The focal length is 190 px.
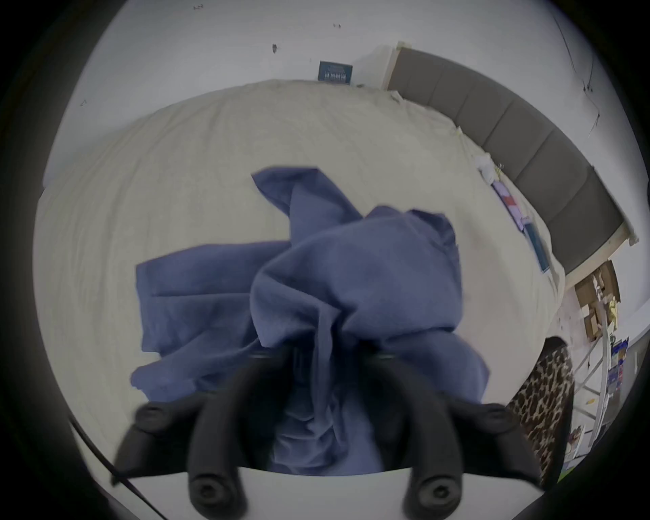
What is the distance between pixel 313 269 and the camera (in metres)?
0.149

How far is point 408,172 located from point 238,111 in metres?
0.404

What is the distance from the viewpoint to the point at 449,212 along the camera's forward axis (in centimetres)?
25.5

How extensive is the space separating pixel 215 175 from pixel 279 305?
0.197m

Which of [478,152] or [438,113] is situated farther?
[438,113]

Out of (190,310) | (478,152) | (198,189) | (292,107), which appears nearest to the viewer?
(190,310)

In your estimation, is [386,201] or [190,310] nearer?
[190,310]

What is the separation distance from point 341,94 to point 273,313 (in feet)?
2.306

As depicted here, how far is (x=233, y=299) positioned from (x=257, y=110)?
41.9 cm

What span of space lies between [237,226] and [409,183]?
24.9 cm

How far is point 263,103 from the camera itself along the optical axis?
366 millimetres

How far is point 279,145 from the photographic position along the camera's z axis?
0.260m

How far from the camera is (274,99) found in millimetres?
393

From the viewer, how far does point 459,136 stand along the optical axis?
453 mm

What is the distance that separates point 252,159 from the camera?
234mm

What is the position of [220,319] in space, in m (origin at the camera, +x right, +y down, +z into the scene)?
(-0.103, 0.058, 0.164)

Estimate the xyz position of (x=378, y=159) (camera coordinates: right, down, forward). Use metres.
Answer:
(0.087, -0.168, 0.283)

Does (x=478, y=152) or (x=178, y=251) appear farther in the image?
(x=478, y=152)

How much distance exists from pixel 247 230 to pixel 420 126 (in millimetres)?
564

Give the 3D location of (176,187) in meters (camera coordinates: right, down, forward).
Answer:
(-0.197, -0.096, 0.192)

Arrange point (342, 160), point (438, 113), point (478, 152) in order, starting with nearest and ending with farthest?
point (342, 160) → point (478, 152) → point (438, 113)

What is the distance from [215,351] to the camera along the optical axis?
0.482ft

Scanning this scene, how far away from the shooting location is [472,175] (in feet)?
1.131
